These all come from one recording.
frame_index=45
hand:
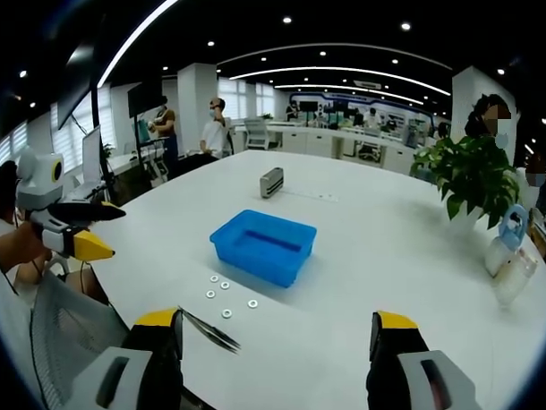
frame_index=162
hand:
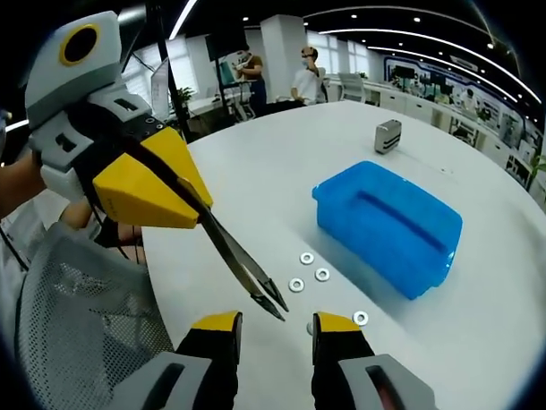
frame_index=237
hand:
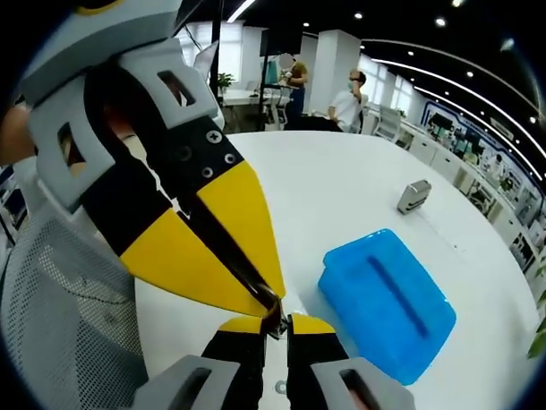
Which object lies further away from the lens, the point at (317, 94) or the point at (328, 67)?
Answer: The point at (317, 94)
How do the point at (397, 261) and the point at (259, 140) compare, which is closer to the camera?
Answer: The point at (397, 261)
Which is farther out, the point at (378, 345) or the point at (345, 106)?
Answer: The point at (345, 106)
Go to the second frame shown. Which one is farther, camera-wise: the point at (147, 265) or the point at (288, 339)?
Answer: The point at (147, 265)
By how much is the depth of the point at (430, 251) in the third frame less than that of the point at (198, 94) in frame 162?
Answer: 302 centimetres
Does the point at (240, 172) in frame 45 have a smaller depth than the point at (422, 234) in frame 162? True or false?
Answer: False
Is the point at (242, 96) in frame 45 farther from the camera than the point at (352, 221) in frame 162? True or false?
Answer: True
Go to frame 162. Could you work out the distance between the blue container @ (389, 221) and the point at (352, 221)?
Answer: 9 centimetres
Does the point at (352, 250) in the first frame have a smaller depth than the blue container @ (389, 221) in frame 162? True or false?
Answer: False
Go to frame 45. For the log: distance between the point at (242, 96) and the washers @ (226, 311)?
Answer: 585 centimetres
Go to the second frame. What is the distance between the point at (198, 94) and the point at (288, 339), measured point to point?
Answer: 432 centimetres
